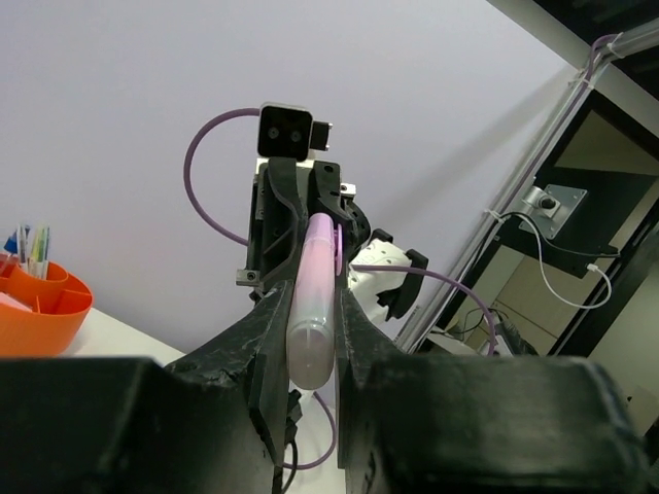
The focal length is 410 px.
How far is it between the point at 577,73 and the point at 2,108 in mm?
1082

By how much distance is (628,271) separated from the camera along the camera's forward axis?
371.4 cm

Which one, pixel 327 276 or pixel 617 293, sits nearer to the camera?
pixel 327 276

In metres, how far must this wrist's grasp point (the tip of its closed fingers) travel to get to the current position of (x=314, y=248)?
0.027

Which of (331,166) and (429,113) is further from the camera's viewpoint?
(429,113)

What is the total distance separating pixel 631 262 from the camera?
3.701 meters

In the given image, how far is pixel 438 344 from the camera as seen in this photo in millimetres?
897

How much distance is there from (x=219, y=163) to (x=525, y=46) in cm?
62.6

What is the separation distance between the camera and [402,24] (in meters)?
0.738

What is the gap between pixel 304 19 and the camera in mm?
722

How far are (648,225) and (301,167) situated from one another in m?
4.459

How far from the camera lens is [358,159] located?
777mm

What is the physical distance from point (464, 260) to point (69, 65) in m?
0.825

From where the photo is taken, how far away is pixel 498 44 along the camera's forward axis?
0.762 metres

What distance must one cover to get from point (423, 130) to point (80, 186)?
65.5 centimetres

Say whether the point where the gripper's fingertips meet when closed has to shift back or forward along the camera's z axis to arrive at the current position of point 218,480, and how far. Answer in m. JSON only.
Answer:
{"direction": "back", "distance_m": 0.090}

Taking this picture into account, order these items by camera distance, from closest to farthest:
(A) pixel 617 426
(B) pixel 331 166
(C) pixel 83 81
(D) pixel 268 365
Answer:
(A) pixel 617 426, (D) pixel 268 365, (B) pixel 331 166, (C) pixel 83 81

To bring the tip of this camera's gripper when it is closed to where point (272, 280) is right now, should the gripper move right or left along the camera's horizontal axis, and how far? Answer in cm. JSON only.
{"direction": "left", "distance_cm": 2.8}

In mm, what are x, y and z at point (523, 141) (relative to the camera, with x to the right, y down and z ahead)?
(389, -219, 805)

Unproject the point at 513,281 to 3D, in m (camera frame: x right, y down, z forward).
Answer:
(1.980, 0.331, 4.338)

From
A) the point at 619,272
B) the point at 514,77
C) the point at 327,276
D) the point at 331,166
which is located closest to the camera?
the point at 327,276

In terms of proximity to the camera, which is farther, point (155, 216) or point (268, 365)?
point (155, 216)

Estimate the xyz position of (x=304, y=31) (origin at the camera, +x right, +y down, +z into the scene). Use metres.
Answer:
(-0.046, -0.397, 0.727)

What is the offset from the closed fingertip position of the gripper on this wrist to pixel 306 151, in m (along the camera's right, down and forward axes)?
(-0.013, -0.098, 0.185)

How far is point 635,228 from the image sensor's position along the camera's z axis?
3.492 metres

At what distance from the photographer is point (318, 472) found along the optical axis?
67.3cm

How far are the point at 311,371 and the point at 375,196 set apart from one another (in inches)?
27.53
